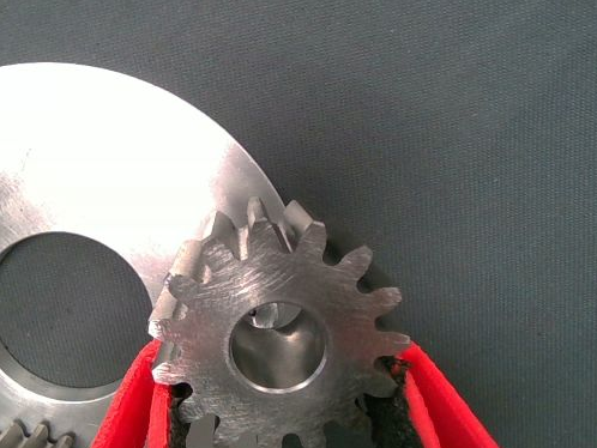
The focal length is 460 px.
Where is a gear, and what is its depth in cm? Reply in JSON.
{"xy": [272, 338], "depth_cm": 8.6}
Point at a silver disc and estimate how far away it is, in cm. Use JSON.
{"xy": [94, 153], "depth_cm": 11.6}
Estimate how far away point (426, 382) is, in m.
0.075
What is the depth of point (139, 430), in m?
0.078
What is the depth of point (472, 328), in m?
0.133
